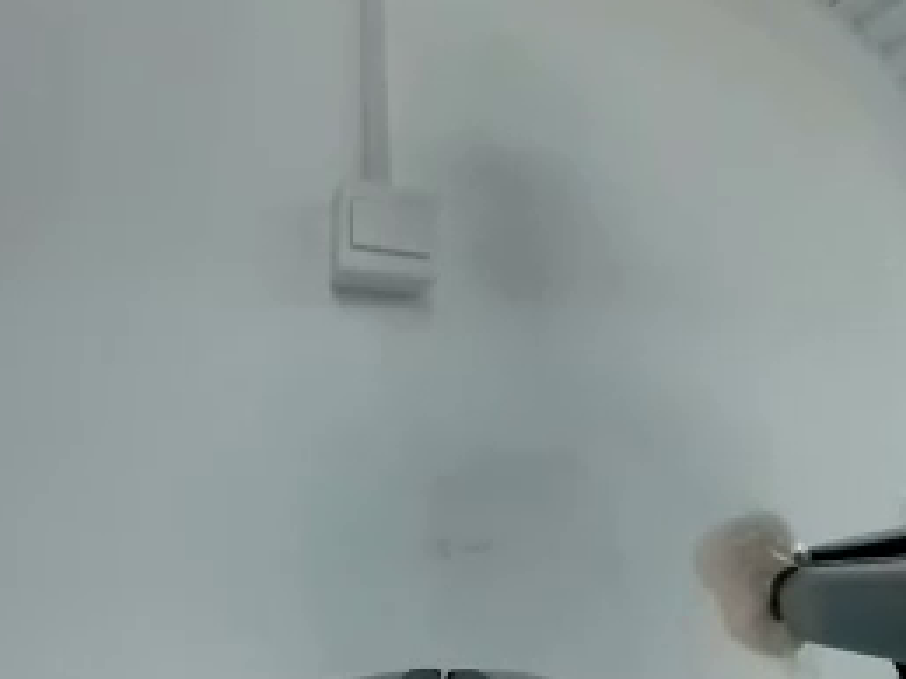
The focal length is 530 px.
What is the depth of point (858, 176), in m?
0.936
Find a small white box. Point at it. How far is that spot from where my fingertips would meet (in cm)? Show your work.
Where the fingertips would meet: pixel (473, 662), depth ~ 11.0 cm
Small white box: pixel (386, 229), depth ~ 41.7 cm
Ahead = object depth - fingertip depth = 41.7 - 11.0 = 30.7 cm
Right of the fingertips ~ -5.0 cm
Down from the fingertips ~ -21.0 cm
Straight-line distance = sqrt(ahead**2 + right**2 + down**2) = sqrt(30.7**2 + (-5.0)**2 + (-21.0)**2) = 37.5 cm
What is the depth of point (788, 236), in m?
0.743
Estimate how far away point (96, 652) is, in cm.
32.2
